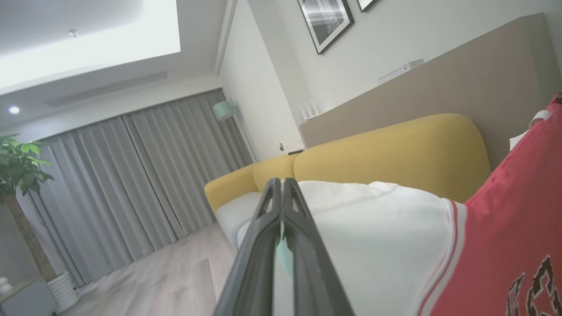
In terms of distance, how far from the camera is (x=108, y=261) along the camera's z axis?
290.0 centimetres

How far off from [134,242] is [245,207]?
2.187 meters

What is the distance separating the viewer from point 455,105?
836mm

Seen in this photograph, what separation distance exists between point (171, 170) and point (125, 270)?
1481 millimetres

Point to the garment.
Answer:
[386, 228]

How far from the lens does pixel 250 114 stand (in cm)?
292.6

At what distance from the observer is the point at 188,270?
2.024 m

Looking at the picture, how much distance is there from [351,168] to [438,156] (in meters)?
0.410

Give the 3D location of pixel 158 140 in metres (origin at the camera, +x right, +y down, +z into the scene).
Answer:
(-1.864, -0.404, 3.240)

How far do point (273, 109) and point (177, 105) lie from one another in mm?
1964

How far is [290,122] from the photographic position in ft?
6.699

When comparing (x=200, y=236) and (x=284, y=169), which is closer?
(x=284, y=169)

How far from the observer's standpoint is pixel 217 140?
11.679ft

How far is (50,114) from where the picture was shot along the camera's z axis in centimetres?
272.3

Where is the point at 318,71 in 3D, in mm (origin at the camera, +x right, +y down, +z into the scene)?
(327, -823, 1828)

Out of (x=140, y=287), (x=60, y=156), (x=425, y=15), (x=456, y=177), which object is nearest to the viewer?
(x=456, y=177)

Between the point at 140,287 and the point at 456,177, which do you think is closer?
the point at 456,177

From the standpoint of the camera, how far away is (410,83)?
37.91 inches
